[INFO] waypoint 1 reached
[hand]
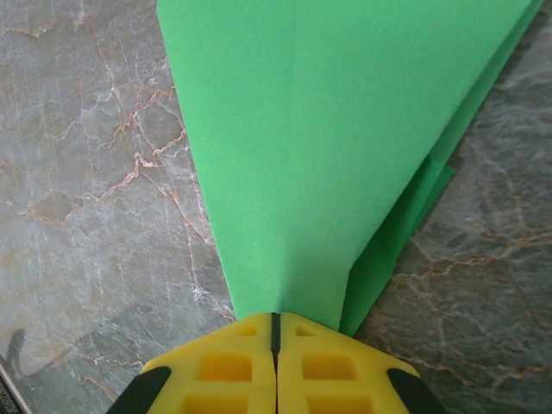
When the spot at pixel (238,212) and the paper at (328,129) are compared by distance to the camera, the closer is the paper at (328,129).
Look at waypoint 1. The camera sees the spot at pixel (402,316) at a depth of 2.9 in.
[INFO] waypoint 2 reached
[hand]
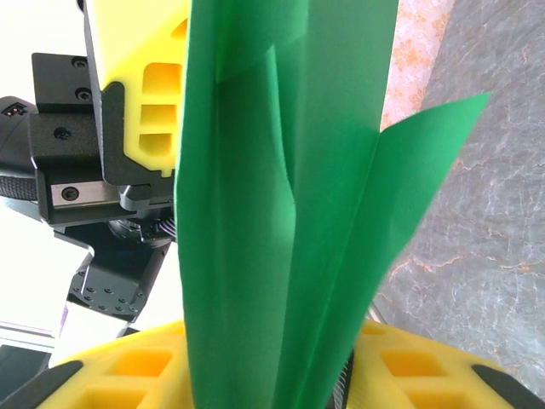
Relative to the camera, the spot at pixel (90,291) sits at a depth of 9.8 in.
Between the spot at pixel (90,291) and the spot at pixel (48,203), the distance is 5.7 in.
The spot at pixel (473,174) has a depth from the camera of 16.2 in.
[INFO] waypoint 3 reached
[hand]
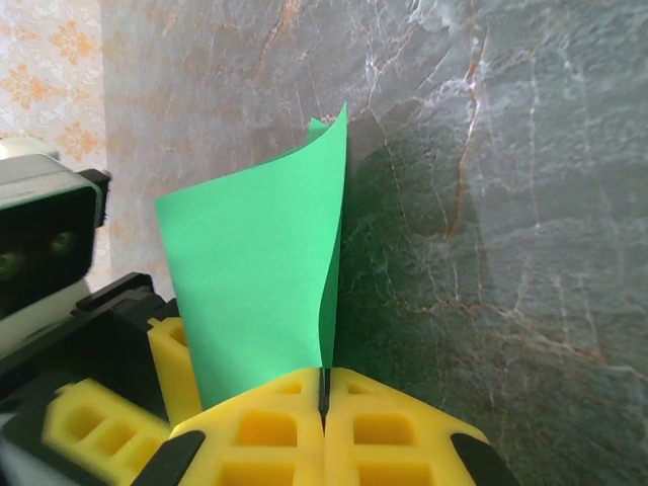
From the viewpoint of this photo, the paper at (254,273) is 5.2 in away.
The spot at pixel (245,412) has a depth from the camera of 2.8 in.
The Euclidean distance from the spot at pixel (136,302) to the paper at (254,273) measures 2.4 in.
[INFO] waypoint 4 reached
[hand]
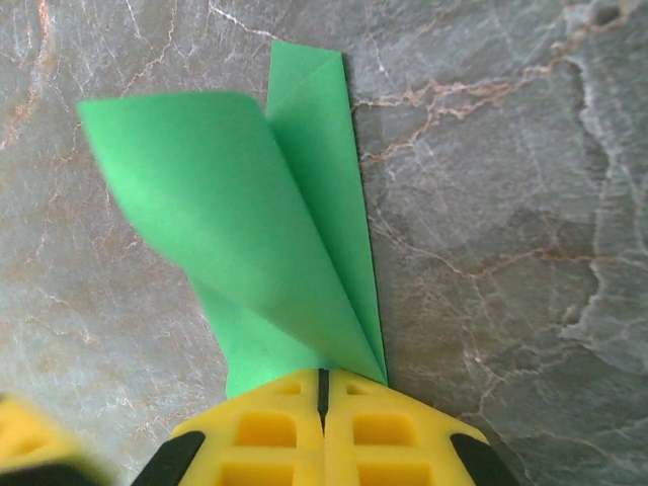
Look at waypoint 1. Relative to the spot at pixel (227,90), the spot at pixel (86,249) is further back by 2.9 in.
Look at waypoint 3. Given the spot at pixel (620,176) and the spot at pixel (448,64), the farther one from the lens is the spot at pixel (448,64).
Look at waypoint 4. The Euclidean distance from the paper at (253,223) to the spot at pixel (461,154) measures 1.4 in.
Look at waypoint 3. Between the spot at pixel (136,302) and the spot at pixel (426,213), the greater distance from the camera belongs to the spot at pixel (136,302).
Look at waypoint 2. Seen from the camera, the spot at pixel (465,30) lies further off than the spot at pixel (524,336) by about 8.6 in.
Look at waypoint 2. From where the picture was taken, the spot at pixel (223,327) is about 2.6 in away.
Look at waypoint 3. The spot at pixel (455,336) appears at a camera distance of 3.5 in.
